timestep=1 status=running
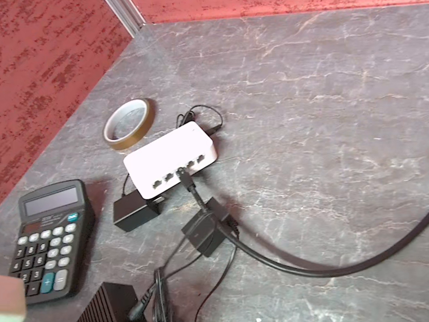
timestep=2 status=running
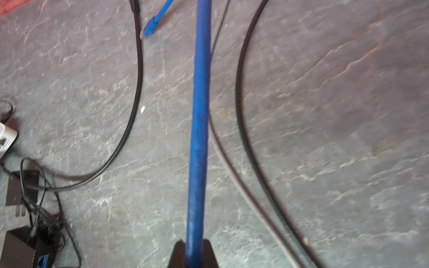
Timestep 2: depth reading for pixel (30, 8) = 41.6 cm
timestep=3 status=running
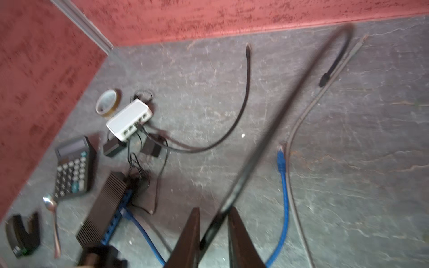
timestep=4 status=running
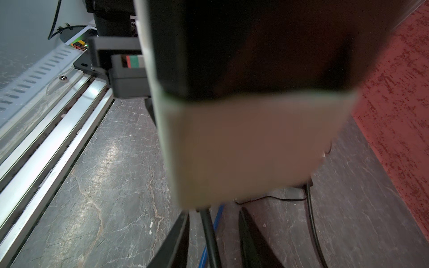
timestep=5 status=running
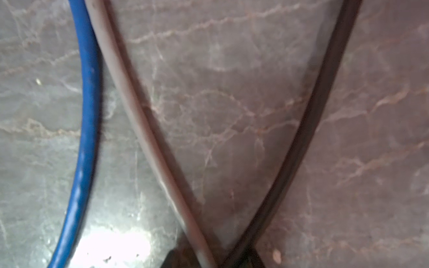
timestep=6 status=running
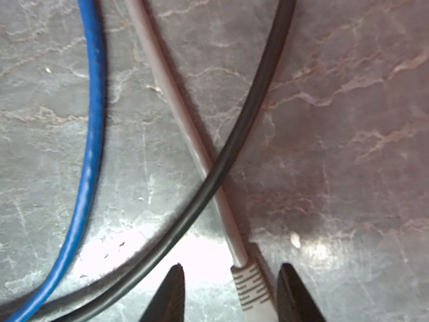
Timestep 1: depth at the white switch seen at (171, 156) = 38.9 cm
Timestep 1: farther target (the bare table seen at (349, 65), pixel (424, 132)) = The bare table seen at (349, 65)
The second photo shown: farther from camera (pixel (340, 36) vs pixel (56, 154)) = Pixel (56, 154)
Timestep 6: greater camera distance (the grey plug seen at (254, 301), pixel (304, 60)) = The grey plug seen at (254, 301)
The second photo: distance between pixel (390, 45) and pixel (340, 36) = 4.3 cm
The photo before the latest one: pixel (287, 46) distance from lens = 8.7 cm
